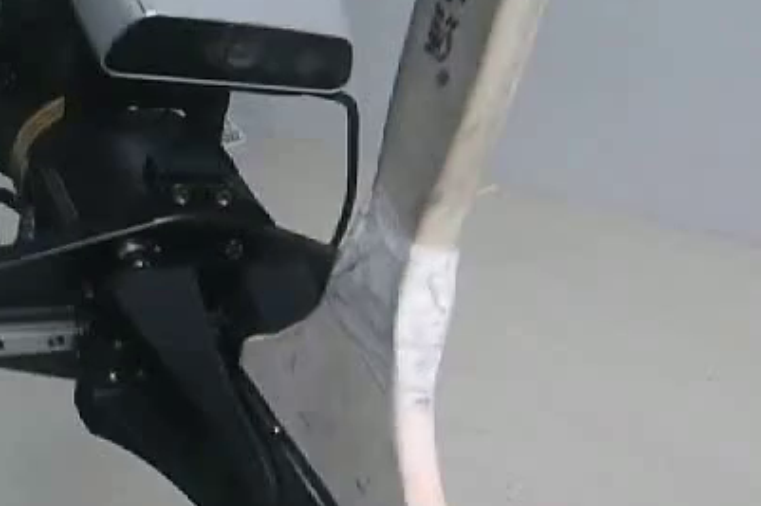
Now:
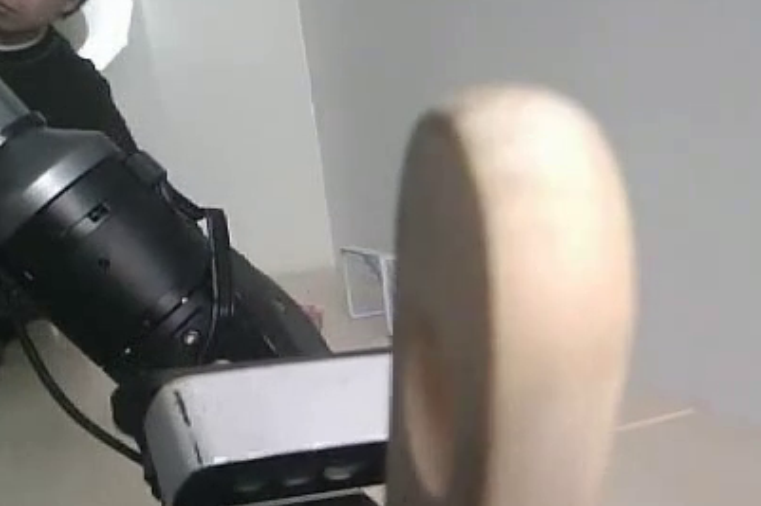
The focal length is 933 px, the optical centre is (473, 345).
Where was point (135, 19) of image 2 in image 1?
out of view
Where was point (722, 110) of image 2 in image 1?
out of view
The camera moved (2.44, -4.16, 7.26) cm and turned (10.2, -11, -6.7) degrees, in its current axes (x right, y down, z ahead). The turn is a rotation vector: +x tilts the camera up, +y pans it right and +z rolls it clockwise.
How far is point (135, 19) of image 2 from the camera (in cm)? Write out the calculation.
Same point in image 1: out of view, so can't triangulate
Depth by eye ≈ 164.9 cm
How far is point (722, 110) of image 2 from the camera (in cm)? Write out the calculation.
Same point in image 1: out of view, so can't triangulate
Depth by eye ≈ 80.7 cm
